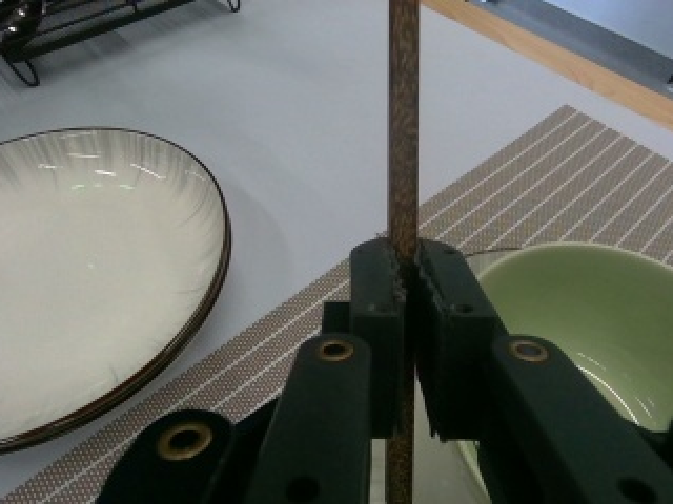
Prompt: Is it the case that the spot at column 449, row 26 is closer to the camera than the green bowl near column 655, row 337? Reply YES or NO.
Response: NO

Prompt: Is it the case that the spot at column 568, row 162 is closer to the camera than the spot at column 51, row 465? Reply YES or NO.
Response: NO

Prompt: Is it the case that the spot at column 104, row 194 is closer to the camera than the spot at column 400, row 116? Reply YES or NO.
Response: NO

Prompt: Is it the case that the spot at column 480, row 101 is closer to the camera than the spot at column 295, row 297? Reply YES or NO.
Response: NO

Prompt: How much is the distance from the spot at column 400, row 116 to the green bowl near column 655, row 337 in inches?
Response: 6.4

Prompt: What distance is there between the spot at column 568, row 162 and the spot at column 104, row 194 in inches?
Response: 12.1

